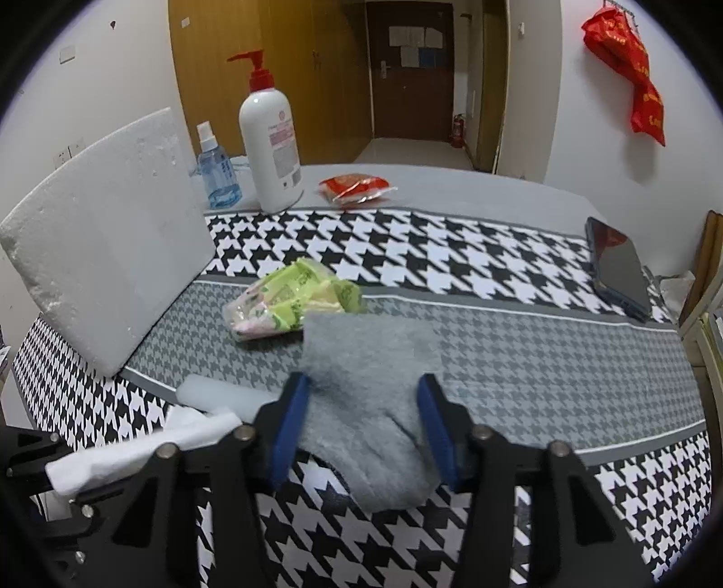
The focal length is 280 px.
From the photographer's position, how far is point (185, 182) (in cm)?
18.8

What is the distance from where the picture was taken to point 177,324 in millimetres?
194

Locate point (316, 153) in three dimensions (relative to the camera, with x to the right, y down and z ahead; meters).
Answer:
(-0.310, -1.051, 1.662)

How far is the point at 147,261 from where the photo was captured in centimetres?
17.4

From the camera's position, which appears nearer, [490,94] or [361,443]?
[361,443]

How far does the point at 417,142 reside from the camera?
305.2cm

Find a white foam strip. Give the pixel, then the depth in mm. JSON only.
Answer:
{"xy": [217, 396], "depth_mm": 141}

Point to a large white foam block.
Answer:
(113, 235)

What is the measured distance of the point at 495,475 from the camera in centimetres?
5.8

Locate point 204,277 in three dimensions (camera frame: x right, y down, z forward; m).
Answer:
(-0.150, -0.029, 0.233)

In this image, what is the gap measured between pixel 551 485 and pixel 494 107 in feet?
9.007

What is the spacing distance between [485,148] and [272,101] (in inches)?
102.29

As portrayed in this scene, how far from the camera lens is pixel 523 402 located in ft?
0.443

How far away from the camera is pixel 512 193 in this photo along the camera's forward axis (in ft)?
1.036

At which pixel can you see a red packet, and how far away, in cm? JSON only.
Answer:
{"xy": [355, 188], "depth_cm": 28.0}

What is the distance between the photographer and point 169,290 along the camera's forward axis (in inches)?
8.04

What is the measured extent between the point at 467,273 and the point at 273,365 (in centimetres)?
16.1

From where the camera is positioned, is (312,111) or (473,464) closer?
(473,464)

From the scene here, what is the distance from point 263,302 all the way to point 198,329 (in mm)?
77

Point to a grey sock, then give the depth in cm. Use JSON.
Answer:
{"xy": [366, 362], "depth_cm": 11.7}

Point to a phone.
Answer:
[619, 267]

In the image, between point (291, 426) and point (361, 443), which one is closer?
point (291, 426)

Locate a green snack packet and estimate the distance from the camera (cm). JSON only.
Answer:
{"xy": [289, 303], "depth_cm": 16.3}
